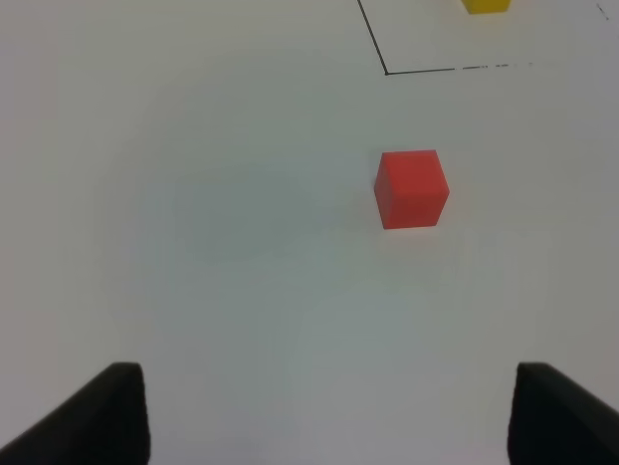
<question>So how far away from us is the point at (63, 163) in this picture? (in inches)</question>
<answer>17 inches.</answer>
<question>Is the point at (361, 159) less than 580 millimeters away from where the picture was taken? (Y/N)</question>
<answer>Y.</answer>
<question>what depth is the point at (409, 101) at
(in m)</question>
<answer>0.50 meters.</answer>
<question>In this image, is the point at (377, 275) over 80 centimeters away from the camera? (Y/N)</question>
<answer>N.</answer>
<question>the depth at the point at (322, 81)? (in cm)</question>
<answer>51 centimeters.</answer>
